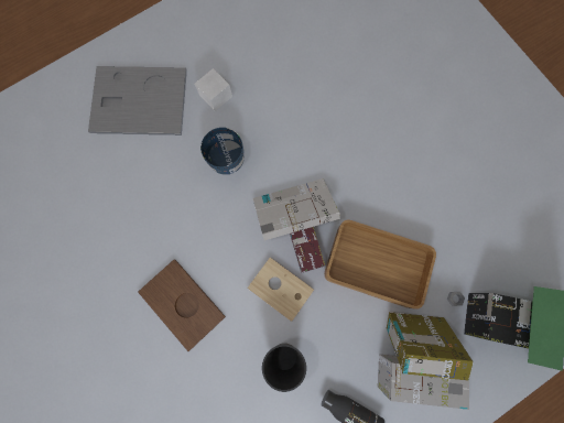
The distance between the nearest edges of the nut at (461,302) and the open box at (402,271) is 2.1 inches.
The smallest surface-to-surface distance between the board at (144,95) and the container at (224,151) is 2.7 inches.
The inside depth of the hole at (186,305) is 0.4 inches.
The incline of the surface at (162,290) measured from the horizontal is 0°.
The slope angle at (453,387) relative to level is 0°.
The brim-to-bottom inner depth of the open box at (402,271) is 1.5 inches.
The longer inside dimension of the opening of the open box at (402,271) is 6.8 inches.
